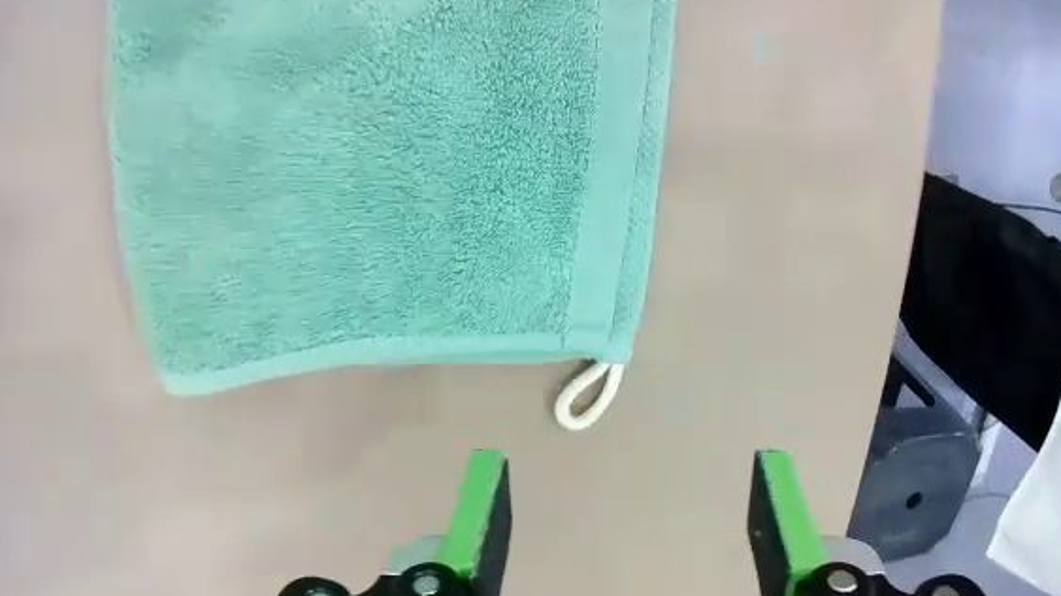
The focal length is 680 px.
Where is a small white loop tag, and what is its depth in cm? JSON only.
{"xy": [571, 421], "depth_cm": 25.5}
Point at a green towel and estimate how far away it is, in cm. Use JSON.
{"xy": [391, 59], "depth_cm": 19.2}
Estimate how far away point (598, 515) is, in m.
0.28
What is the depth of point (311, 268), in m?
0.21
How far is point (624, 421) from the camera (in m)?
0.27
